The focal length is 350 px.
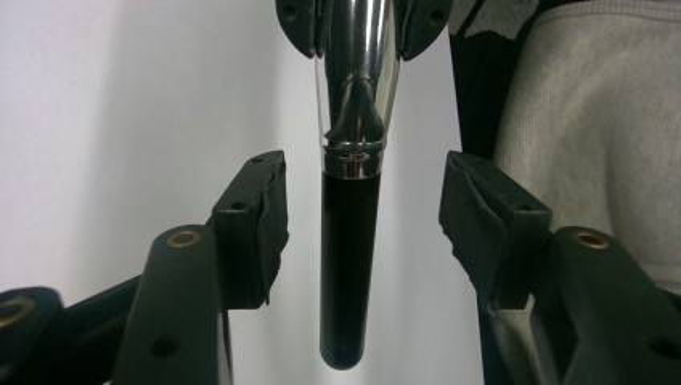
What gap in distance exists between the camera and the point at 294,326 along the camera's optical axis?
17.4 cm

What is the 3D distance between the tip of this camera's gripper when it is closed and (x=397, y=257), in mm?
87

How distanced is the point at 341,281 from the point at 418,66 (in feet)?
0.571

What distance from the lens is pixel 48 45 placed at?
200 mm

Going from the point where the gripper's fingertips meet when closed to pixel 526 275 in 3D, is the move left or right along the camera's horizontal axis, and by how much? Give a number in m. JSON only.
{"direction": "right", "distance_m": 0.033}

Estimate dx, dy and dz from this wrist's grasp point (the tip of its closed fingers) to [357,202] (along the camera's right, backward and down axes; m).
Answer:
(-0.006, 0.022, -0.004)

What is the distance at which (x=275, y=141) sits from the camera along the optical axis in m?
0.201

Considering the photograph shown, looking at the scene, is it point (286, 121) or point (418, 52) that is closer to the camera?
point (418, 52)

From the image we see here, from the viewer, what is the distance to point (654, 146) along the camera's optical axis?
185 millimetres

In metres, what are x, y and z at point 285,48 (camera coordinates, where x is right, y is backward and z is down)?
(-0.034, -0.220, -0.091)

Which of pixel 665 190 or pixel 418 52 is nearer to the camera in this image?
pixel 418 52

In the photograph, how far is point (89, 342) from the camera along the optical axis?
0.206ft

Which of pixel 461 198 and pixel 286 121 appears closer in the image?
pixel 461 198

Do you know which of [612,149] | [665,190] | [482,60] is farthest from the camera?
[482,60]

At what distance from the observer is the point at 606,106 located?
0.726 feet

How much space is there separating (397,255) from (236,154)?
0.106 m

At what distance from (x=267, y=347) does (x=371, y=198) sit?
0.385 feet

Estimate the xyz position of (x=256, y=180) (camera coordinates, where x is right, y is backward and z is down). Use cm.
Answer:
(-2.1, -9.0, -0.3)

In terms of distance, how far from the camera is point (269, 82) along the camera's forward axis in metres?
0.212

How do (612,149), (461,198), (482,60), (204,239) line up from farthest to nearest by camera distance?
(482,60) > (612,149) > (461,198) > (204,239)

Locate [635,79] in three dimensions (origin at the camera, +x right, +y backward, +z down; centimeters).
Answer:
(18.6, -21.6, -7.0)

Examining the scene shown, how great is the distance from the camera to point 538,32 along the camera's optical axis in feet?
0.837

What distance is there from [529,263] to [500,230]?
0.42 inches

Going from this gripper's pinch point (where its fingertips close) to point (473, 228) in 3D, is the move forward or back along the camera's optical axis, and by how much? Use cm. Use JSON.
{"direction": "back", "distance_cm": 2.1}

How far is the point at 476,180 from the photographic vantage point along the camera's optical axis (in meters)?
0.090

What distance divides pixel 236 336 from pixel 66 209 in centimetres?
10.9

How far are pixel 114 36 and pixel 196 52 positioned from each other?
49 millimetres
